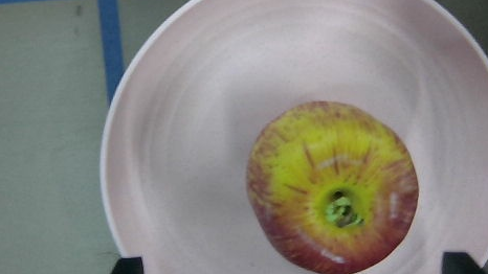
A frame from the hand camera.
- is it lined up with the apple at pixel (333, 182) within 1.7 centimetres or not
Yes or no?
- No
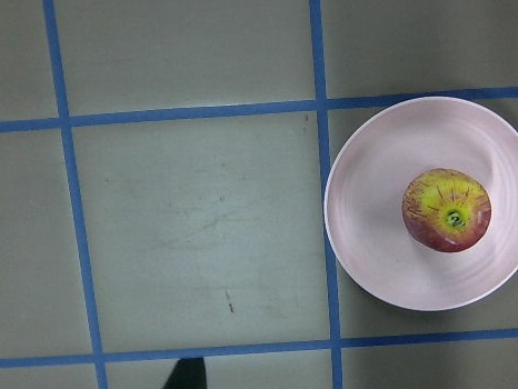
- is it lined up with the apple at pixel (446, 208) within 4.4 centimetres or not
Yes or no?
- No
